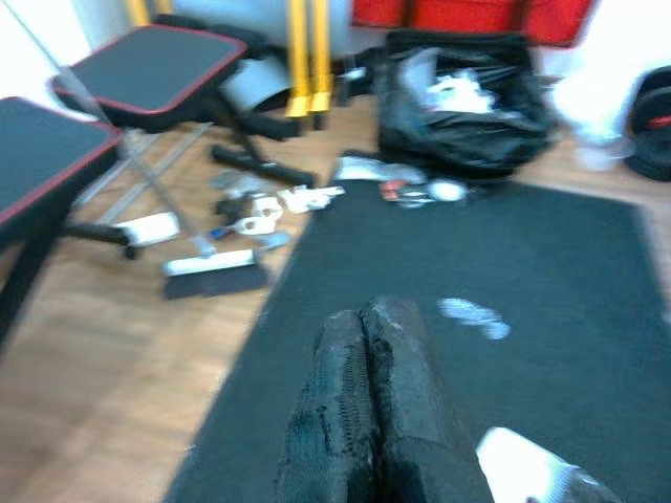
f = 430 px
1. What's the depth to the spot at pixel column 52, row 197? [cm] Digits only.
59
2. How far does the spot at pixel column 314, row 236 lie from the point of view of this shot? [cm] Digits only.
113
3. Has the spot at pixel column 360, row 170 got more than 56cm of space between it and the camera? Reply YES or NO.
YES
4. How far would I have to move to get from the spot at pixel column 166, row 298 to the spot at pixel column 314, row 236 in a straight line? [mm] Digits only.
391
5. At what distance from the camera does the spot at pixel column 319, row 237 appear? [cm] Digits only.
113
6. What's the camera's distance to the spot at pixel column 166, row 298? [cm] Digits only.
99
